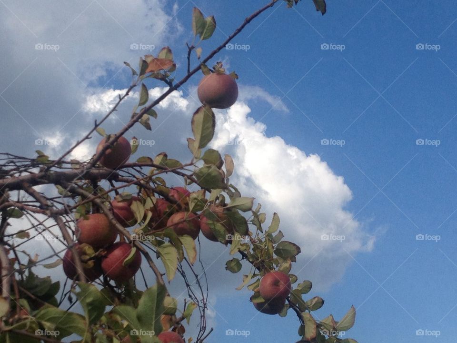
What distance is the green leaf at (62, 321) from the camera at? -> That's 93.8 cm.
What is the Euclidean distance between the green leaf at (62, 321) and the ripe fruit at (95, 230)? -> I get 23.4 cm.
length the green leaf at (62, 321) please -> It's about 7.6 cm long.
Tell me if the green leaf at (62, 321) would slide into a 6.5 cm opening without touching the sides. Write 1 for yes and 0 for no. -> 1
Does the ripe fruit at (95, 230) have a width larger than 11 cm? Write 1 for yes and 0 for no. -> 0
Give me the depth of the ripe fruit at (95, 230). -> About 114.4 cm.
